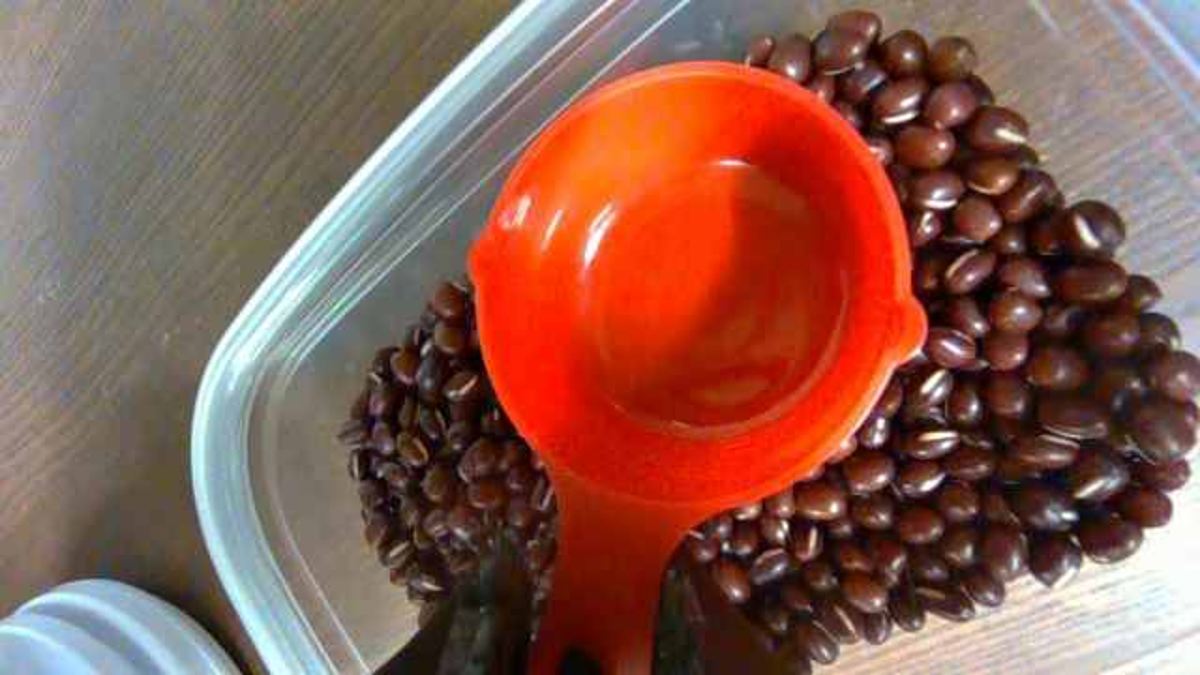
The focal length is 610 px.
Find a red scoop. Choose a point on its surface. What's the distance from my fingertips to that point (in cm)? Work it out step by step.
Where the fingertips would meet: pixel (593, 559), depth ≈ 9.5 cm
Red scoop: pixel (704, 282), depth ≈ 9.8 cm
Ahead = object depth - fingertip depth = 9.8 - 9.5 = 0.3 cm
Right of the fingertips ≈ 1.8 cm
Down from the fingertips ≈ -4.4 cm
Total distance = √(ahead² + right² + down²) = √(0.3² + 1.8² + (-4.4)²) = 4.8 cm
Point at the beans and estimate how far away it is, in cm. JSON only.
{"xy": [1022, 375], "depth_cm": 8.6}
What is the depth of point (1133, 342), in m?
0.078
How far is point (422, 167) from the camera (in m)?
0.092
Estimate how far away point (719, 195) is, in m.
0.097
